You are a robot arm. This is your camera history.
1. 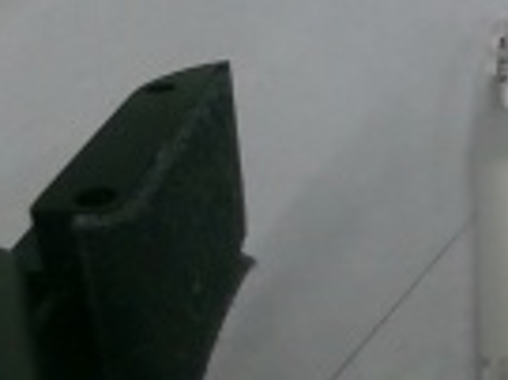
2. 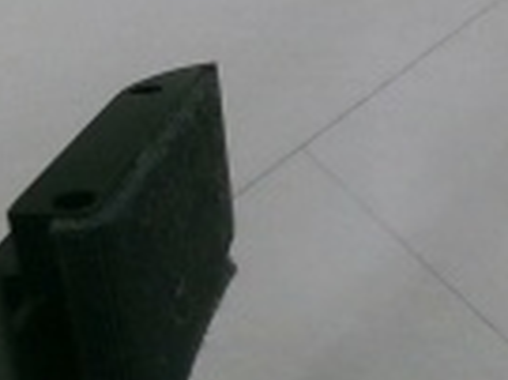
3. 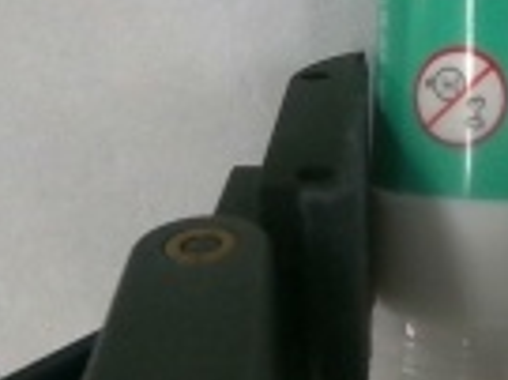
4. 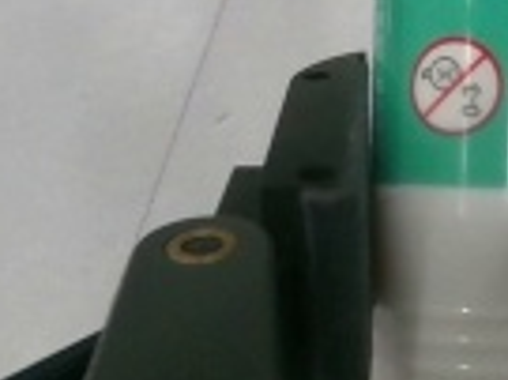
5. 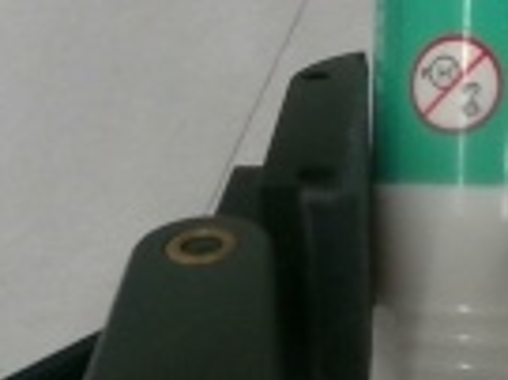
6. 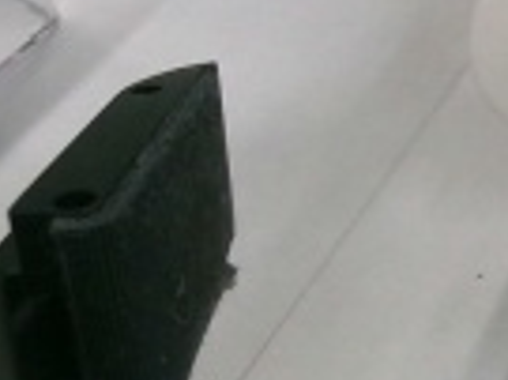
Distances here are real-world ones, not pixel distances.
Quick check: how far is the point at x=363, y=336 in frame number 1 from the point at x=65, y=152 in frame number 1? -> ~5.7 cm
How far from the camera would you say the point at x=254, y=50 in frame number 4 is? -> ~17.7 cm
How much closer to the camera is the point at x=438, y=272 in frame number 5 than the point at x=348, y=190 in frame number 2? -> 8.8 cm
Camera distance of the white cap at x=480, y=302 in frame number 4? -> ~7.4 cm
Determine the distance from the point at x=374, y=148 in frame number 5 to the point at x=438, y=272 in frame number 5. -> ~1.5 cm
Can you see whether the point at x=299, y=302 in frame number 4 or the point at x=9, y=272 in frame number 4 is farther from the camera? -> The point at x=9, y=272 in frame number 4
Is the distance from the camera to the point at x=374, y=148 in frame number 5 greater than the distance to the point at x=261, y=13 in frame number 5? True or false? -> False
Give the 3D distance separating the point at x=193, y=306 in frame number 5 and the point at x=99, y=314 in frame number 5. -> ~8.5 cm
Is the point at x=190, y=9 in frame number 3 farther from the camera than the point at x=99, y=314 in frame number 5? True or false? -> False
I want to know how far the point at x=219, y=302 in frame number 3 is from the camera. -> ~6.2 cm
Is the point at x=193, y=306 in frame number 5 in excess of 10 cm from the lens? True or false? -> False
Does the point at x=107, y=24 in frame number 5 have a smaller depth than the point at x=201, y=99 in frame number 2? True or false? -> False
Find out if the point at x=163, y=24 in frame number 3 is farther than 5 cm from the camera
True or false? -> True
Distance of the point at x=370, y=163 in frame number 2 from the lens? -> ~16.6 cm
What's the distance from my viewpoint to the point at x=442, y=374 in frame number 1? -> ~12.3 cm
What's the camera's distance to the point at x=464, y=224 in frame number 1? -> ~12.8 cm
